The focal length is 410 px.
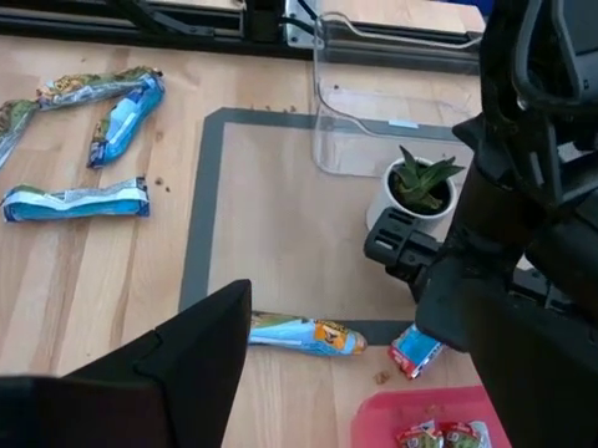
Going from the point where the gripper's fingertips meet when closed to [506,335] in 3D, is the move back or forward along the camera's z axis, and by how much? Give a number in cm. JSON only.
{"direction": "back", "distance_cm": 2.6}

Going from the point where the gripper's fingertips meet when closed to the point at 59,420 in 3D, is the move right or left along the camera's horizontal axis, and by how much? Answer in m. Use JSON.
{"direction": "left", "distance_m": 0.038}

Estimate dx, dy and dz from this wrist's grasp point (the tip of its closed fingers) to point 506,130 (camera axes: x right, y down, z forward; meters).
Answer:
(0.097, -0.070, 0.104)

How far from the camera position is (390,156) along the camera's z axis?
50.8 cm

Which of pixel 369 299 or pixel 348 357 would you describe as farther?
pixel 369 299

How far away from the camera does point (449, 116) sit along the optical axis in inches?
22.01

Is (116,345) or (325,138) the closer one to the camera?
(116,345)

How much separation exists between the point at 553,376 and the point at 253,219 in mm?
382

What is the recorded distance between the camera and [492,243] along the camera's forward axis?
274 millimetres

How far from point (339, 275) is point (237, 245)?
0.361ft

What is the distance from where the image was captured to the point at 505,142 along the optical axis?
22.0 cm

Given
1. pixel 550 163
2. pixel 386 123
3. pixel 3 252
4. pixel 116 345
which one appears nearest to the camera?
pixel 550 163

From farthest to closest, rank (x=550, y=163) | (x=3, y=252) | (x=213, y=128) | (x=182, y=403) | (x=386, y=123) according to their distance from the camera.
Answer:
(x=386, y=123) → (x=213, y=128) → (x=3, y=252) → (x=550, y=163) → (x=182, y=403)

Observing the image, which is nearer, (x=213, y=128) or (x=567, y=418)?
(x=567, y=418)

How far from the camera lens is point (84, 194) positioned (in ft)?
1.33

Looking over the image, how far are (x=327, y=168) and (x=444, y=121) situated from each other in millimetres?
197

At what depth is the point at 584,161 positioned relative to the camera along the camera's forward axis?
0.682ft

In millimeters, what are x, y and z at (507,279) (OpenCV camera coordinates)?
(154, 41, 290)

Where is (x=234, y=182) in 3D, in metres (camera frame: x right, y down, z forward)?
(-0.072, -0.047, 0.459)

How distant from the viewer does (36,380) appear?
36 mm

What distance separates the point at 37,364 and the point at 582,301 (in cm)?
40.2

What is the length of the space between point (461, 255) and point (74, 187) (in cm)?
38.7

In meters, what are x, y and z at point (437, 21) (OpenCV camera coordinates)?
(0.230, -0.335, 0.656)

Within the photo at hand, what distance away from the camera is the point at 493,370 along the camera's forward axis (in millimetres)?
87

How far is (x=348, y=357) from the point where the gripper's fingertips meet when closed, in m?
0.29

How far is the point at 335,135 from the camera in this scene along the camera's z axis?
0.51 m

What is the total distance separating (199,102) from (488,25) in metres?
0.38
